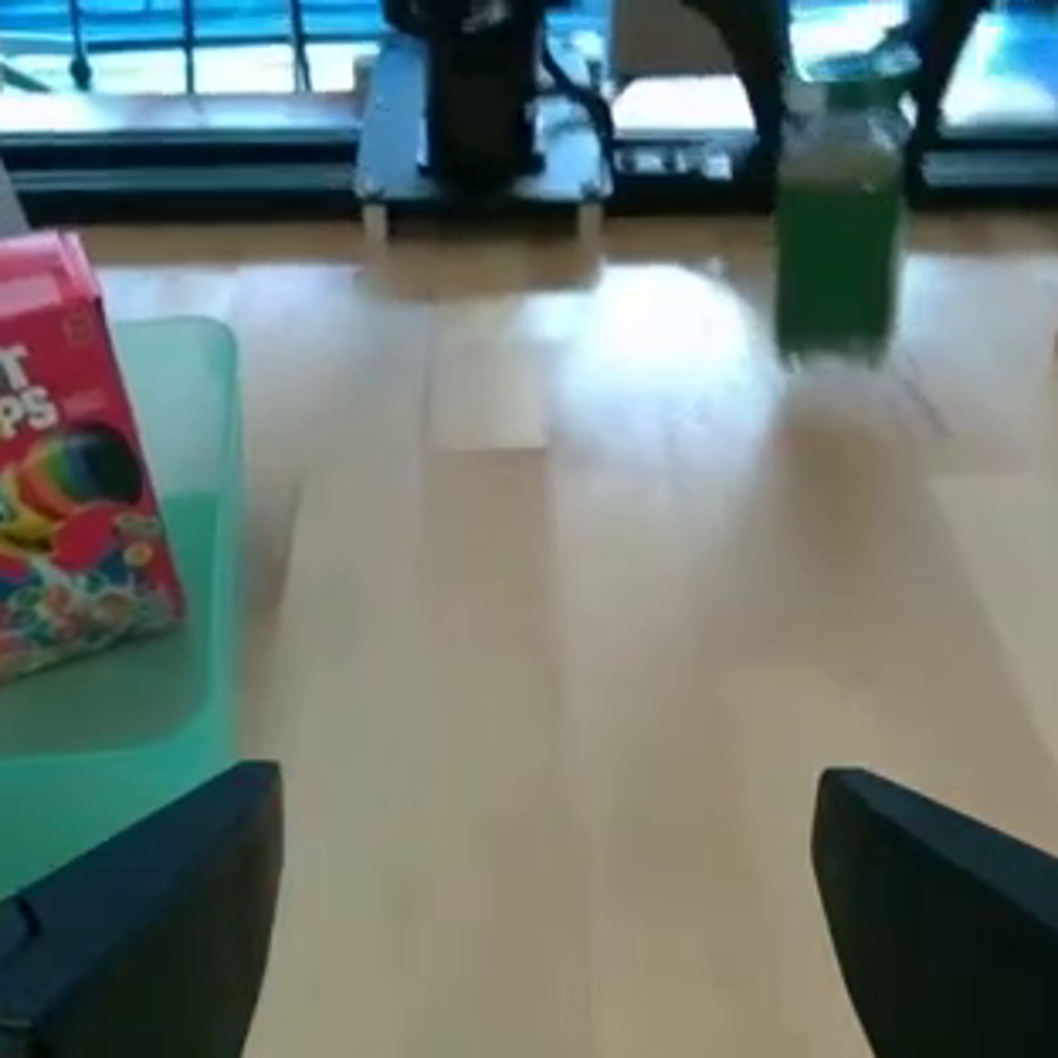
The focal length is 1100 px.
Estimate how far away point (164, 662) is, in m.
0.356
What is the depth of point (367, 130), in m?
0.585
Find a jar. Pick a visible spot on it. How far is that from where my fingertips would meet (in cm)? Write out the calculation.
Where the fingertips would meet: pixel (546, 813), depth ≈ 11.0 cm
Jar: pixel (846, 140), depth ≈ 37.9 cm
Forward = object depth − fingertip depth = 37.9 − 11.0 = 26.9 cm
Right of the fingertips ≈ 12.9 cm
Down from the fingertips ≈ -18.6 cm
Total distance = √(forward² + right² + down²) = √(26.9² + 12.9² + (-18.6)²) = 35.2 cm
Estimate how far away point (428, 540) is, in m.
0.396
